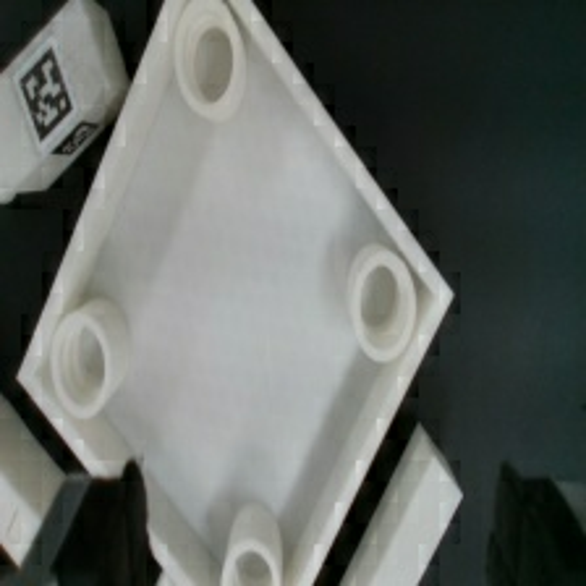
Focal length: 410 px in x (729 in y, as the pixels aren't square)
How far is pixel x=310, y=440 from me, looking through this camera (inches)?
9.7 in.
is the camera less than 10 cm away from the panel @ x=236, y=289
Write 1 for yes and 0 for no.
0
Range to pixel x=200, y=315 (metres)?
0.243 m.
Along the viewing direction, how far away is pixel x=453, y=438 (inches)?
9.8 in.
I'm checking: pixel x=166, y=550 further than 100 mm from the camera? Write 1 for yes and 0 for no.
1
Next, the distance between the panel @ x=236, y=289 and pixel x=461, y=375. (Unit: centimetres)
13.6 cm.
